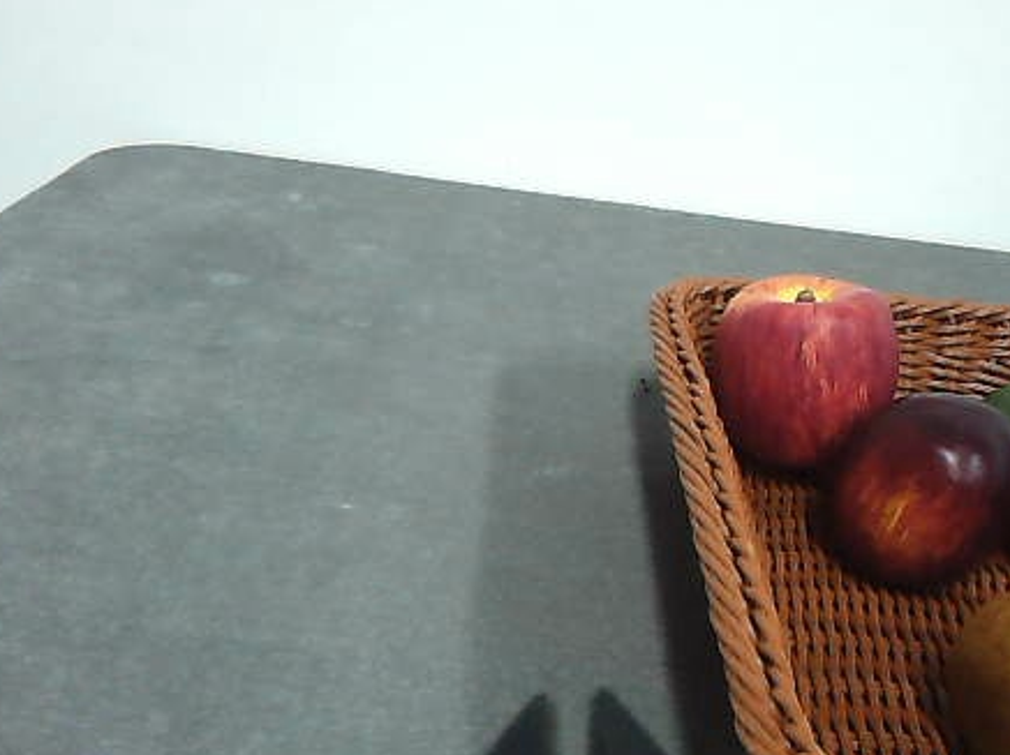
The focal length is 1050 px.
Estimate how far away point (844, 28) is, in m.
0.660
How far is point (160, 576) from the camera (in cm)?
32.4
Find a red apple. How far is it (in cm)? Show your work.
Pixel: (805, 354)
Opposite edges: (788, 465), (819, 278)
Span in the image = sqrt((819 - 788)^2 + (465 - 278)^2) = 190 px
Actual span ≈ 7.1 cm
Depth = focal length * actual span / span in the image = 1050 * 7.1 / 190 = 39.2 cm
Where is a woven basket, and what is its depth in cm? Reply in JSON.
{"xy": [830, 656], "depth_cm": 31.6}
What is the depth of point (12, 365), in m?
0.423
